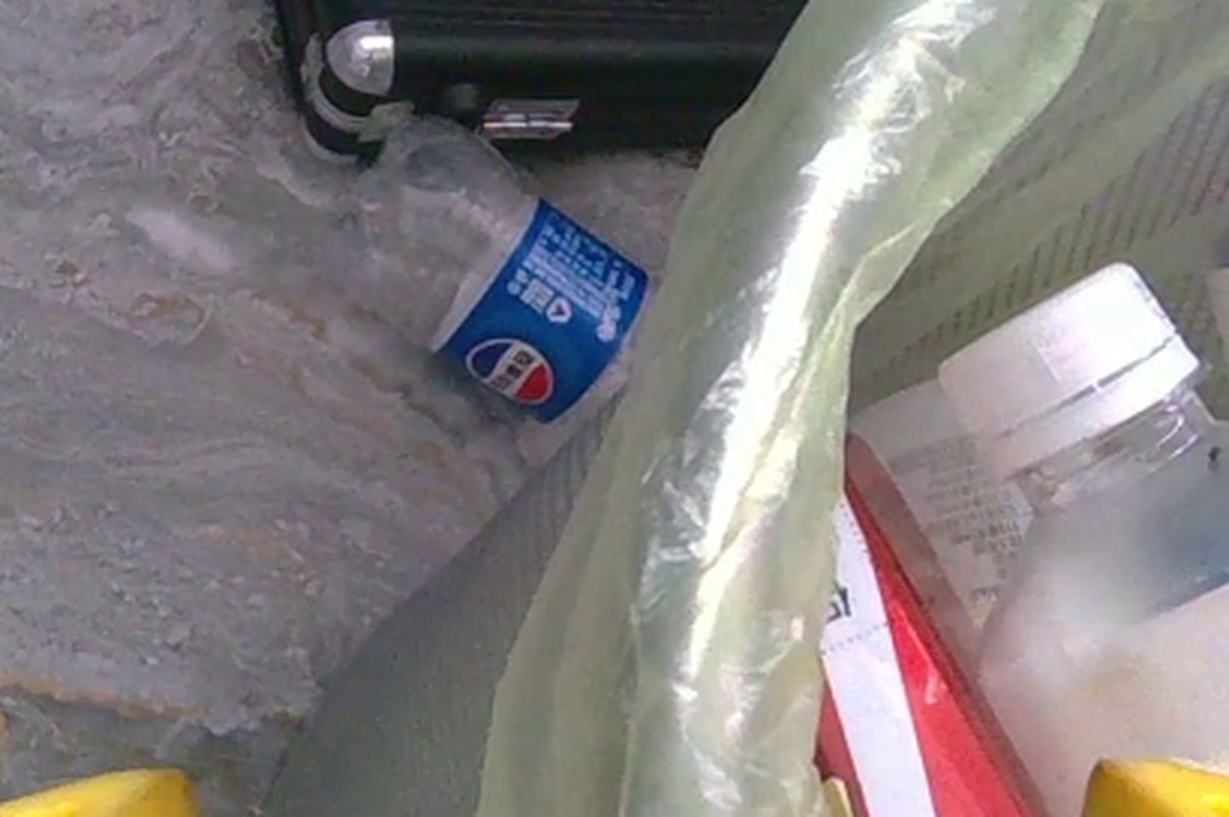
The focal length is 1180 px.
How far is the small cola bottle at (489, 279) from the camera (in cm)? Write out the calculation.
Physical span ≈ 5.3 cm
Edges: (436, 351), (546, 204)
Span in the image = √((546 - 436)² + (351 - 204)²) = 184 px
Distance = focal length · physical span / span in the image = 1180 · 5.3 / 184 = 34.0 cm
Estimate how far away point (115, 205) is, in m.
0.350
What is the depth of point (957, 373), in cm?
15.9
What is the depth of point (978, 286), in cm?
20.1
